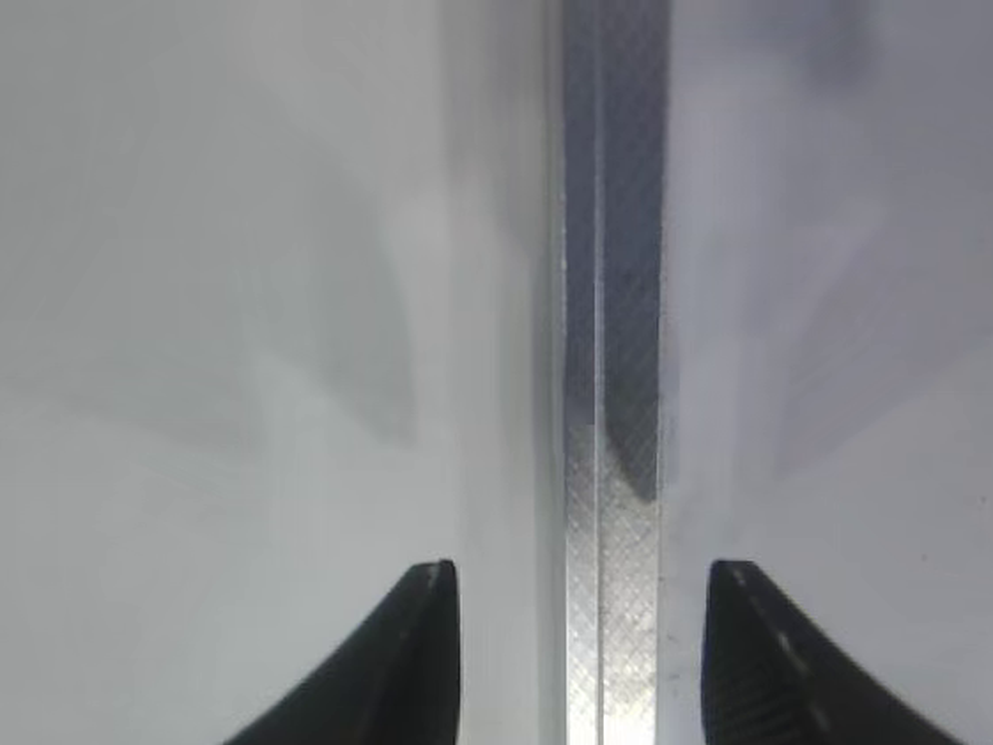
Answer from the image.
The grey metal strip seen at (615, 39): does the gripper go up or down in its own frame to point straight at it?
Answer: up
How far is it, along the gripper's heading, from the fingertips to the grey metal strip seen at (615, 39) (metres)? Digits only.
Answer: 0.040
